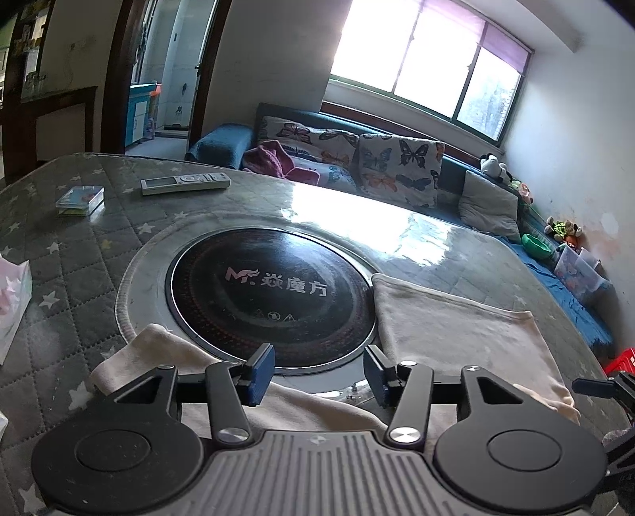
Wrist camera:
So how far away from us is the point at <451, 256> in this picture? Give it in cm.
50.9 centimetres

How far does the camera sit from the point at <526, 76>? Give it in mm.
2048 millimetres

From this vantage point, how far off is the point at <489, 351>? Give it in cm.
29.9 centimetres

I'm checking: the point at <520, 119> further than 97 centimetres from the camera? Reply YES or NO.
YES

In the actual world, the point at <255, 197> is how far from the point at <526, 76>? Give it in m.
3.494 metres

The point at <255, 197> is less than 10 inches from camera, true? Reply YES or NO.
NO

